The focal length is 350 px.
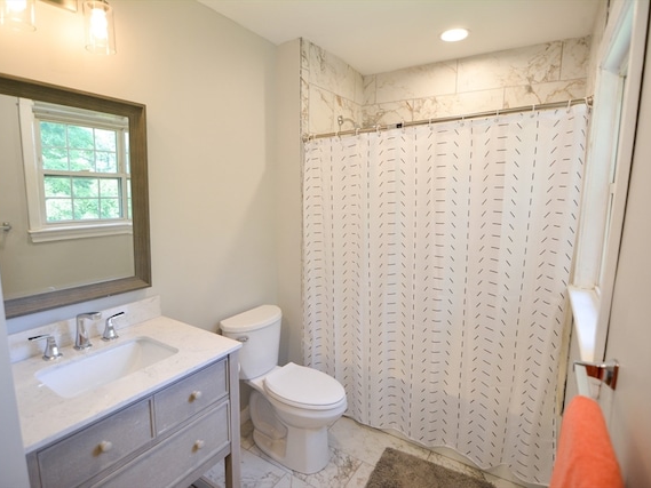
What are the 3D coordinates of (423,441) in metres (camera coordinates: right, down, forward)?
(0.59, 1.19, 2.13)

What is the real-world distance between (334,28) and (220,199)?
4.02 ft

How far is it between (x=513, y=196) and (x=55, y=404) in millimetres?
1999

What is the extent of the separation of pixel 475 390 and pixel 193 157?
1.98 metres

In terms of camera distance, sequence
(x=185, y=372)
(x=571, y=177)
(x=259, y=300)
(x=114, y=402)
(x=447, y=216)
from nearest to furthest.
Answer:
1. (x=114, y=402)
2. (x=185, y=372)
3. (x=571, y=177)
4. (x=447, y=216)
5. (x=259, y=300)

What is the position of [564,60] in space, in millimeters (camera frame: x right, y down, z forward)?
(1523, -1174, 2283)

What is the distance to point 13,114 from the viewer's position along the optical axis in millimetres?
1239

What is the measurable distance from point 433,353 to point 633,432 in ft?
4.79

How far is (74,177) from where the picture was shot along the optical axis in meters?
1.42

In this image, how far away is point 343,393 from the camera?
189 cm

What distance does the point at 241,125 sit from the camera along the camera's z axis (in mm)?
2127

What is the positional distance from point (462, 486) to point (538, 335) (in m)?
0.89

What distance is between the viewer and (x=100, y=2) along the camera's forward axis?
131 cm

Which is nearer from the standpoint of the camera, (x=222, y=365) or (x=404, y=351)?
(x=222, y=365)

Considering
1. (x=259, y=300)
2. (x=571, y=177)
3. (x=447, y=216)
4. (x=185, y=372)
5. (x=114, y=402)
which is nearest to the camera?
(x=114, y=402)

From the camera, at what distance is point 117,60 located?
1.51 meters

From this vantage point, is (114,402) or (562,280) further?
(562,280)

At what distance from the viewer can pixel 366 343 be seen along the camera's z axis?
2245mm

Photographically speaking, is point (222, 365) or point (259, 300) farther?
point (259, 300)

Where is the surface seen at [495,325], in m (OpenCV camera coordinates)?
(0.88, 0.42, 1.84)

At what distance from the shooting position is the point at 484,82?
2531 mm

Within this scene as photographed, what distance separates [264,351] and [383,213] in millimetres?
1086

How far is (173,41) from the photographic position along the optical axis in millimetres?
1718
